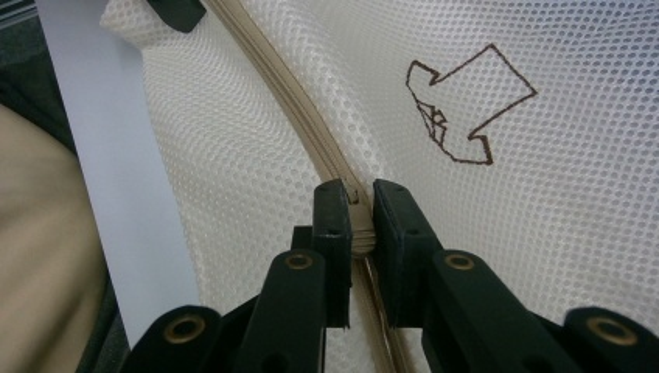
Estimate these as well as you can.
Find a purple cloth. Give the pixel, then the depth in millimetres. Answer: No purple cloth in view, so I can't say.
